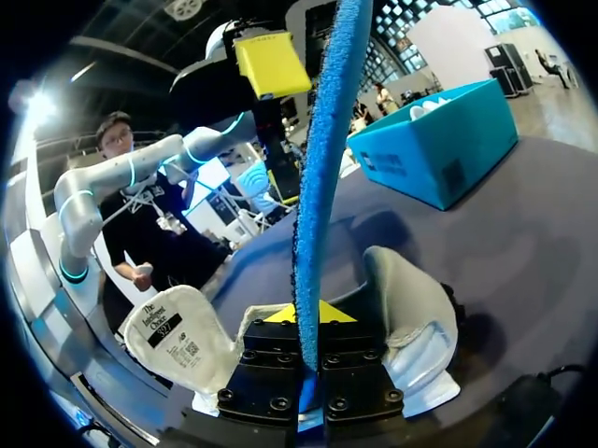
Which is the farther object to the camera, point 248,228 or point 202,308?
point 248,228

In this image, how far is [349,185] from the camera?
652 millimetres

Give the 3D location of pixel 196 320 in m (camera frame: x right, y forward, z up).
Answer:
(-0.087, 0.119, -0.069)

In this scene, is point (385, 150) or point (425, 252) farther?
point (385, 150)

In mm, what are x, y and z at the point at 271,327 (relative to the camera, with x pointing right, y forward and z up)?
(-19, 84, -46)

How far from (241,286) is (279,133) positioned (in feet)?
1.482

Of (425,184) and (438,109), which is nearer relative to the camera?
(438,109)

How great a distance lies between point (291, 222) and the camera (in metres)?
0.719

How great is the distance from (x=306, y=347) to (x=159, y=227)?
0.884m

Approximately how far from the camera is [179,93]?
11.4cm

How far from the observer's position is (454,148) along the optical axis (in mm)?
212

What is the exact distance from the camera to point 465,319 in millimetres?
120

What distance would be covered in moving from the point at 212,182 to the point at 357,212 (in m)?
1.706

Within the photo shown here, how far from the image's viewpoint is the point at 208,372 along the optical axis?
4.51 inches

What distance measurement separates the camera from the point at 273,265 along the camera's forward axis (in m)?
0.492

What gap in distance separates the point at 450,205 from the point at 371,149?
21.4 cm

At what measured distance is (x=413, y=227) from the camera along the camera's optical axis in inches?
10.74
